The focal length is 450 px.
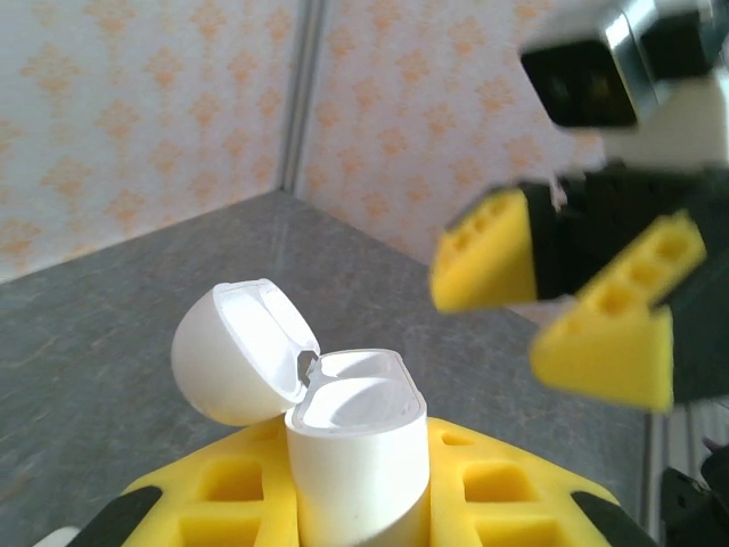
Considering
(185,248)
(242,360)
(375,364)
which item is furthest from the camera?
(185,248)

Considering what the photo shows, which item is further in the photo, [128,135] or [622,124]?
[128,135]

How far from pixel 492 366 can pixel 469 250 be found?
43.9 centimetres

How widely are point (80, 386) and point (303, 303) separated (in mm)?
274

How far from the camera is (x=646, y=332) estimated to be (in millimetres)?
121

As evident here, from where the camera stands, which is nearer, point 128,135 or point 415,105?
point 128,135

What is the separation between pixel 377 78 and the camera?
75.0 centimetres

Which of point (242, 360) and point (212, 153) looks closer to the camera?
point (242, 360)

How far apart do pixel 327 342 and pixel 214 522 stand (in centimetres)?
50.5

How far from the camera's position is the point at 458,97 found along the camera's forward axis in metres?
0.69

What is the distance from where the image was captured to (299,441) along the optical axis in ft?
0.20

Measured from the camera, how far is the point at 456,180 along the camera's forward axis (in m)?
0.74

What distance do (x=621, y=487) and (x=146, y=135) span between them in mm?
729

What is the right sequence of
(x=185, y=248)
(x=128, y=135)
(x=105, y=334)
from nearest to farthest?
(x=105, y=334) → (x=128, y=135) → (x=185, y=248)

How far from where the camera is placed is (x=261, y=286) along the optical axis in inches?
3.53

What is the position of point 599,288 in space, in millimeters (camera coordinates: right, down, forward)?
(75, 4, 138)

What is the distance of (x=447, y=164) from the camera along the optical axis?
741mm

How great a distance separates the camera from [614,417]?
1.847ft

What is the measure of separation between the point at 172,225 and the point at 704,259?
27.29 inches

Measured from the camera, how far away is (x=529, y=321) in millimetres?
697

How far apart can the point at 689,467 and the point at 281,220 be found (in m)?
0.67

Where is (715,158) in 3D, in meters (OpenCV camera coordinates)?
(0.129, -0.042, 0.161)

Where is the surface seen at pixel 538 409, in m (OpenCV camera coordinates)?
(0.219, 0.165, 0.544)
